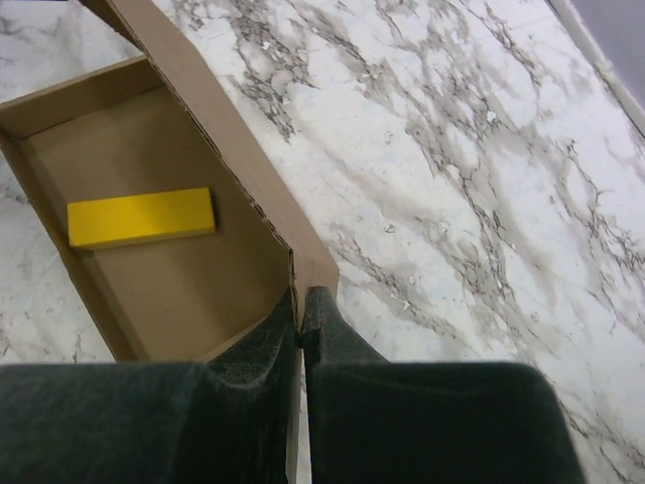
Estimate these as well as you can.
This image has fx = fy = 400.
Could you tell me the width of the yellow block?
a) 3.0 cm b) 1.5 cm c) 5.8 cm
a
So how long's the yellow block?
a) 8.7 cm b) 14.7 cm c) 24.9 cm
a
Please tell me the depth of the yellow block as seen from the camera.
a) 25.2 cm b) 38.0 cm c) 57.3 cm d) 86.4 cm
a
